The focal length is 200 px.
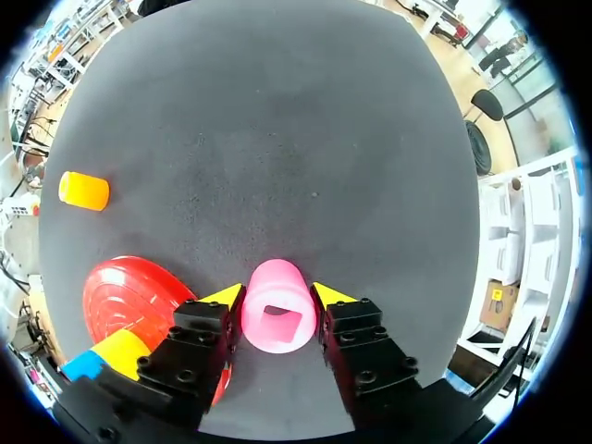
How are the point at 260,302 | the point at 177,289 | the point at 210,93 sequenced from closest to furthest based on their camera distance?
the point at 260,302, the point at 177,289, the point at 210,93

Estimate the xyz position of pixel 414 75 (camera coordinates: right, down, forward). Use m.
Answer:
(0.159, -0.173, 0.151)

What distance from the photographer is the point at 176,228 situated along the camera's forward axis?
0.135 metres

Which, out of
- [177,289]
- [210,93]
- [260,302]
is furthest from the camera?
[210,93]

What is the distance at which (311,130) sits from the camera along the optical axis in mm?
142

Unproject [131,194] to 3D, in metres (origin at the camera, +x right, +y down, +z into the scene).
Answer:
(-0.138, -0.019, 0.136)

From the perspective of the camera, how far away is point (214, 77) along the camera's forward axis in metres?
0.146

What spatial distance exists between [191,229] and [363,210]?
13.0 cm

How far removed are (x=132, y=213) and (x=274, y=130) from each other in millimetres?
142

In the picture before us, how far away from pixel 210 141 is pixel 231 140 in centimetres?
1.8

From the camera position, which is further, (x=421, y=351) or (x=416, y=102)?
(x=416, y=102)

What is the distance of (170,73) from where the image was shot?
148 millimetres

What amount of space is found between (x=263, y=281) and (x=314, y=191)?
0.075 m

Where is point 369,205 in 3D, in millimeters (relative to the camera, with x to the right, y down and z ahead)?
(64, -8, 138)

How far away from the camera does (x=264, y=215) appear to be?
0.136 m

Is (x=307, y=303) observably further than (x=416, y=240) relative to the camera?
No

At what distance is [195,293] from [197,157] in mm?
107

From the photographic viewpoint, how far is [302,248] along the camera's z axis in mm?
135

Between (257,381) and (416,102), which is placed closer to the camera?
(257,381)

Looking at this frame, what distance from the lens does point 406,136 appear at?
14.3 centimetres

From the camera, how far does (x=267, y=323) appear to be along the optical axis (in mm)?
90

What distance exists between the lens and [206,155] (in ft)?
0.458

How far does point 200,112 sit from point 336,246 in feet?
0.519
